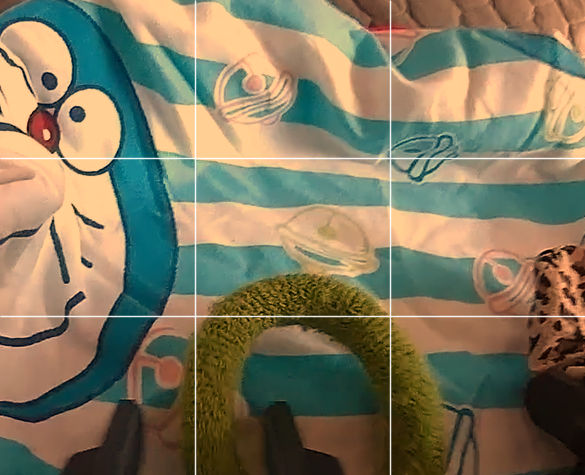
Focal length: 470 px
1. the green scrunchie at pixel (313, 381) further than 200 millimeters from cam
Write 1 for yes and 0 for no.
0
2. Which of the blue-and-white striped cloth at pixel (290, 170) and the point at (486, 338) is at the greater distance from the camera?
the blue-and-white striped cloth at pixel (290, 170)
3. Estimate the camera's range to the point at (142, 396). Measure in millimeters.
123 millimeters
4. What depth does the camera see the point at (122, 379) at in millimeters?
126 millimeters
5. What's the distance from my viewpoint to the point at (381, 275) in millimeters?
171 millimeters
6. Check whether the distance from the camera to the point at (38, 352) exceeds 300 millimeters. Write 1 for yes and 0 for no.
0
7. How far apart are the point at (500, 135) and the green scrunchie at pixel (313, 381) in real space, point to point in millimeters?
139 millimeters
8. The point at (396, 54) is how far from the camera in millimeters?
191 millimeters
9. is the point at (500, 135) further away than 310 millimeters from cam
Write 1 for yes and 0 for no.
0
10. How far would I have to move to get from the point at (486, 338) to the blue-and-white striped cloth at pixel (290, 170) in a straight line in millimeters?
106 millimeters
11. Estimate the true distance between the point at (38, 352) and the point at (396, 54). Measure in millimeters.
183 millimeters
